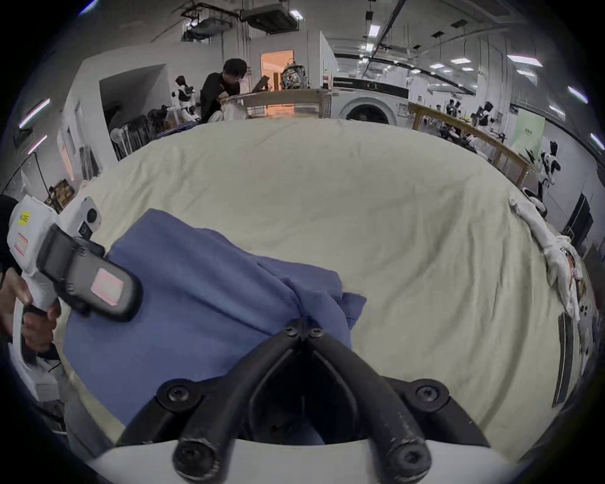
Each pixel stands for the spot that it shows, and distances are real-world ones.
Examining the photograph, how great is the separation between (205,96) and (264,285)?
6.322 feet

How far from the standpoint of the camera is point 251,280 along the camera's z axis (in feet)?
0.562

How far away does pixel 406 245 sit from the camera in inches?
6.83

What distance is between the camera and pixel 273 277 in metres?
0.177

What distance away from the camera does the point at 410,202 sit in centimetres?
22.3

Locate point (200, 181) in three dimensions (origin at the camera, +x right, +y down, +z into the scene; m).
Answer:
(-0.184, -0.109, 0.278)

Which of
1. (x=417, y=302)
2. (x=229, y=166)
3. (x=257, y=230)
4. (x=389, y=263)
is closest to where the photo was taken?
(x=417, y=302)

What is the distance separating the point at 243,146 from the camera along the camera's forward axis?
1.285 ft

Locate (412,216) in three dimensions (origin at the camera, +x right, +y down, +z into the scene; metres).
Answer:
(0.143, -0.033, 0.203)

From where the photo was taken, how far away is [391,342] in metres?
0.115

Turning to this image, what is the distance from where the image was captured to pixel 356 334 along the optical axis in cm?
12.4

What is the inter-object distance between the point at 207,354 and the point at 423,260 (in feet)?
0.790

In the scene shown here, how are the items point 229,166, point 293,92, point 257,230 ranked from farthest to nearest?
point 293,92, point 229,166, point 257,230

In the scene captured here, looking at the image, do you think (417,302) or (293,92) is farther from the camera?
(293,92)

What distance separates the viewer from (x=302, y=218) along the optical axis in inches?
7.96

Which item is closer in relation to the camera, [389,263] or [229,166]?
[389,263]

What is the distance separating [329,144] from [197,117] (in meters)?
3.955

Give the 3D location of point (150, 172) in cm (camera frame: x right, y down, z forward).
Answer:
(-39.8, -18.2, 33.5)

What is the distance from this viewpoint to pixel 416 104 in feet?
3.021

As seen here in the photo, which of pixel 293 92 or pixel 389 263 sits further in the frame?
pixel 293 92

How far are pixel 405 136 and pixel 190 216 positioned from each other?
694 millimetres

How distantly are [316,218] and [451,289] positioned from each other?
166 mm

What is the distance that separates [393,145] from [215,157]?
18.03 inches
